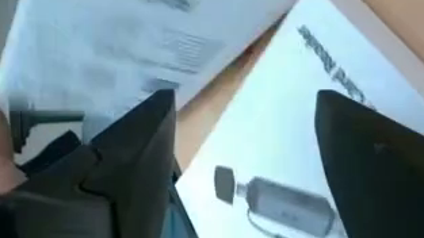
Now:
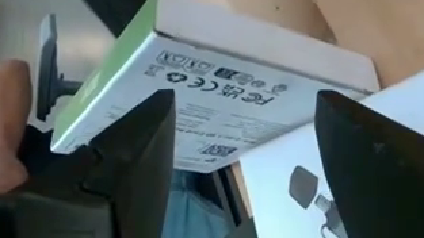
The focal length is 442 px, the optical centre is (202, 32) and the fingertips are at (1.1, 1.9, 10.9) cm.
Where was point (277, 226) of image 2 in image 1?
[210, 220]
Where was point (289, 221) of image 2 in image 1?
[218, 212]
